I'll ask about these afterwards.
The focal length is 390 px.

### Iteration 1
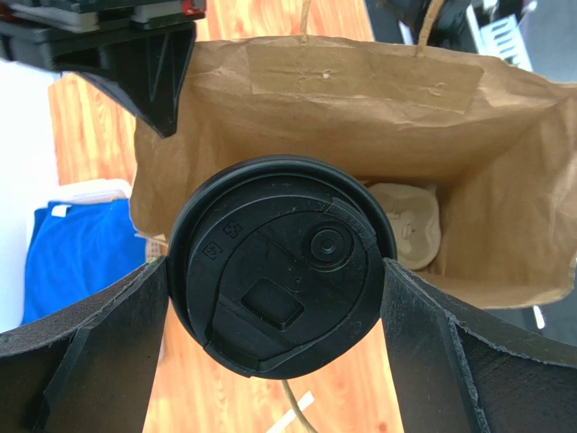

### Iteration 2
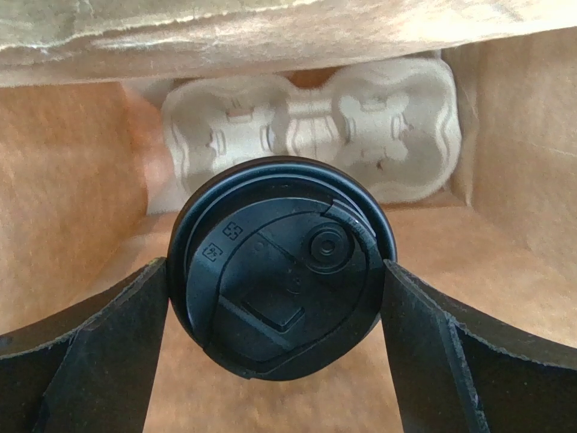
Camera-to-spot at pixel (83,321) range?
84 millimeters.
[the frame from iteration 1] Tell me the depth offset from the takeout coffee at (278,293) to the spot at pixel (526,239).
149 millimeters.
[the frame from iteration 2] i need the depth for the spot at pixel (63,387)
69 millimeters.
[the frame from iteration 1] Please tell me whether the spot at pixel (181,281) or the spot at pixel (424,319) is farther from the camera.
The spot at pixel (181,281).
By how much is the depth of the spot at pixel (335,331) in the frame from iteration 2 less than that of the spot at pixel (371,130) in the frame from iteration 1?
187 millimeters.
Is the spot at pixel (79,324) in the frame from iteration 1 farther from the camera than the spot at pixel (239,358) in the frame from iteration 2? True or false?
False.
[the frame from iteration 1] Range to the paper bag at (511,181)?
318 millimeters.
